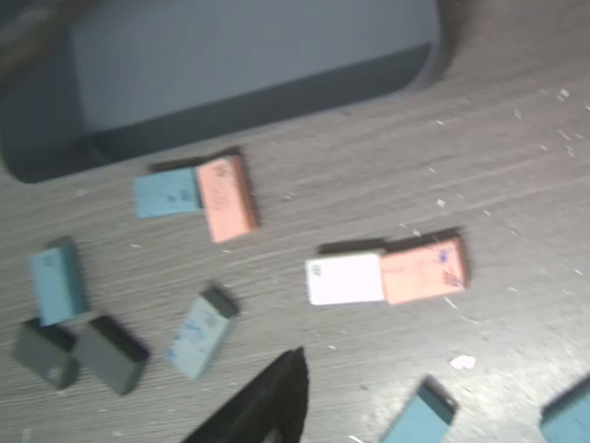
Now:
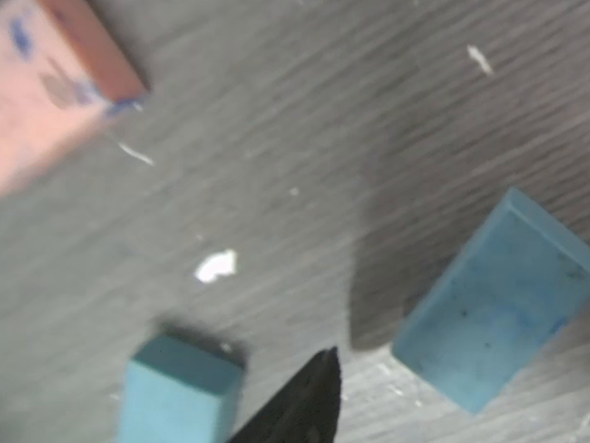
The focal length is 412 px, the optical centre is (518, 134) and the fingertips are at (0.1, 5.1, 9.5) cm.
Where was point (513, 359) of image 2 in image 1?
out of view
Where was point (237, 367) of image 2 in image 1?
[450, 413]
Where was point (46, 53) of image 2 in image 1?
[450, 265]
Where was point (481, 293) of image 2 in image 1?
[587, 415]
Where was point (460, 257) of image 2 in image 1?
[582, 397]
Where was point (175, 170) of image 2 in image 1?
[463, 314]
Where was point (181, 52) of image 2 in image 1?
[488, 272]
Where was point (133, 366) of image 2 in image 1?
[417, 399]
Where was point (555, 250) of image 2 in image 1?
out of view
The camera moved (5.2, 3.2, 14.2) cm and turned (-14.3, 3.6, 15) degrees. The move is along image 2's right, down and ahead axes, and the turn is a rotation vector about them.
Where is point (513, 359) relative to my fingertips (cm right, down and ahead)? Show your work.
In image 1: out of view, so can't triangulate
Depth ≈ 8.8 cm
Right of the camera ≈ -0.1 cm
Down from the camera ≈ 4.5 cm
Offset = (right, down, depth) − fingertips = (-0.1, 4.5, 8.8) − (0.1, 5.1, 9.5) = (-0.2, -0.6, -0.7) cm
Between the fingers? yes
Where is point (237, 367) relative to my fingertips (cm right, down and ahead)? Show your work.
In image 1: (450, 413)
Lens distortion: small
With the camera's turn undone = (450, 413) rotated by (14.3, -3.6, -15) degrees = (487, 294)
Parallax in x = 487 − 237 = 250 px
Pixels from centre = 487 − 518 = -31 px
Depth = (focal length × move right − pixels from centre × move ahead) ÷ parallax = (412 × 5.2 − (-31) × 14.2) ÷ 250 = (2142.4 − (-440.2)) ÷ 250 = 2582.6 ÷ 250 = 10.3 cm
Right of the camera ≈ -7.0 cm
Down from the camera ≈ 5.5 cm
Offset = (right, down, depth) − fingertips = (-7.0, 5.5, 10.3) − (0.1, 5.1, 9.5) = (-7.1, 0.4, 0.8) cm
Between the fingers? no
